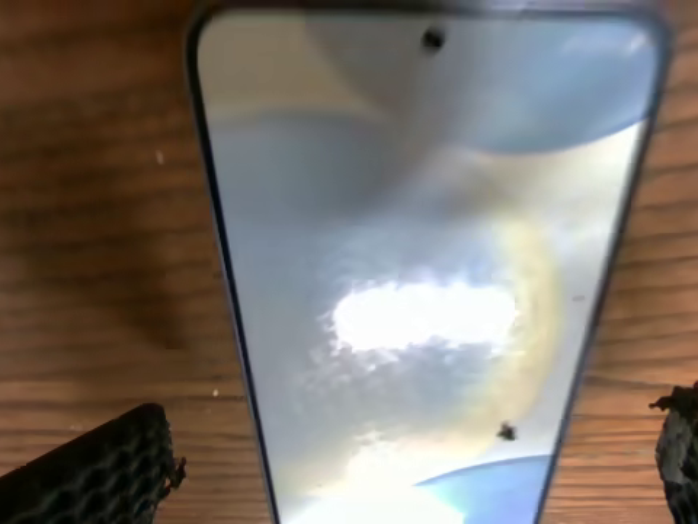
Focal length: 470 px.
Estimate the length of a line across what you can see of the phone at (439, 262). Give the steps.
Actual size: about 8.0 cm
Opposite edges: (224, 264), (609, 262)
Apparent size = sqrt((609 - 224)^2 + (264 - 262)^2) = 385 px
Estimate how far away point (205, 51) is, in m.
0.076
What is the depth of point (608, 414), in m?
0.124
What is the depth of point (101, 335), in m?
0.103
